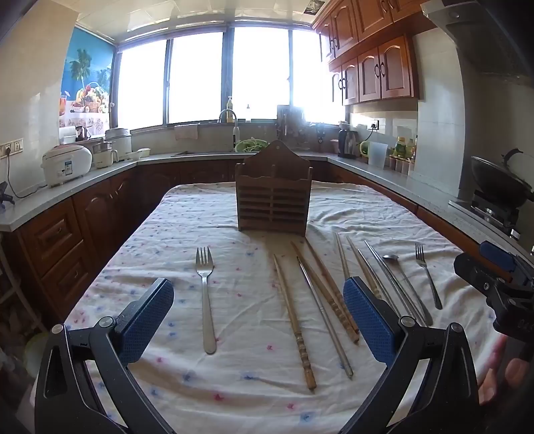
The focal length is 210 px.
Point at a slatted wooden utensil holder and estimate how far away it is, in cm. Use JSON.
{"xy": [274, 200], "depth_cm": 40.0}
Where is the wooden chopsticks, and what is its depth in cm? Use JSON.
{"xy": [294, 320], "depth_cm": 21.7}
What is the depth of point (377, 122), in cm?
145.4
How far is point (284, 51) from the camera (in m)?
1.662
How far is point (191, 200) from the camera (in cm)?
62.2
